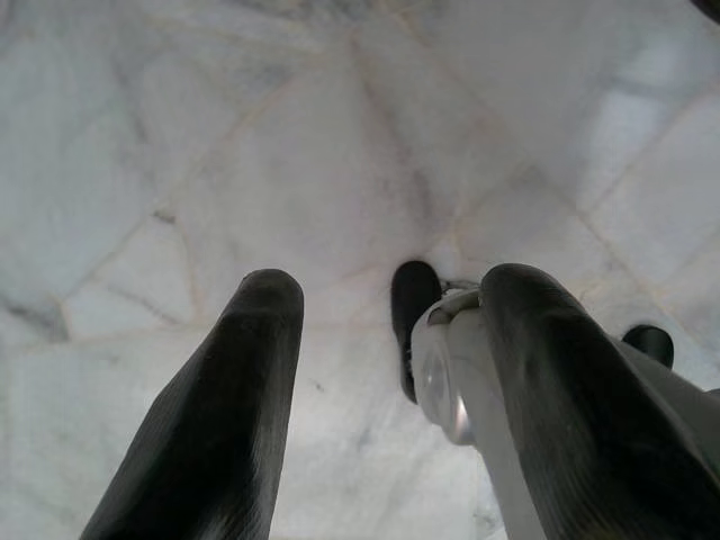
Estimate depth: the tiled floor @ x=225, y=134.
approx. 60.8 centimeters
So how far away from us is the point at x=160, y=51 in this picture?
approx. 60.8 centimeters
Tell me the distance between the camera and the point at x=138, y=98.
approx. 61.3 centimeters
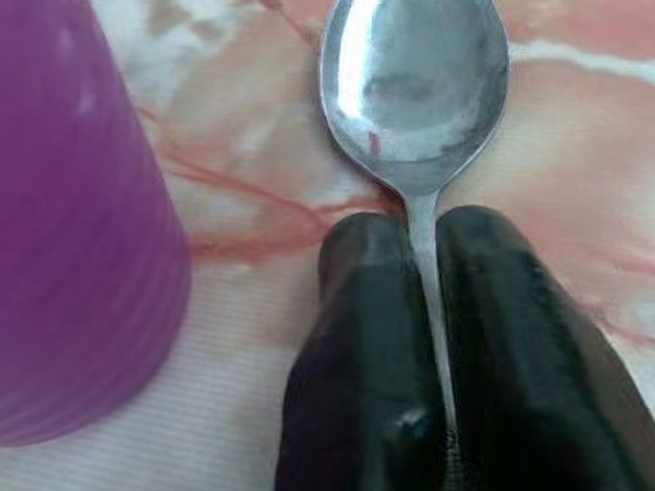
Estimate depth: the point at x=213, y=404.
approx. 9.1 centimeters
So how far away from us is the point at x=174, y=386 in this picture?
approx. 9.4 centimeters
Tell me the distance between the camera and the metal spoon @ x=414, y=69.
approx. 12.6 centimeters
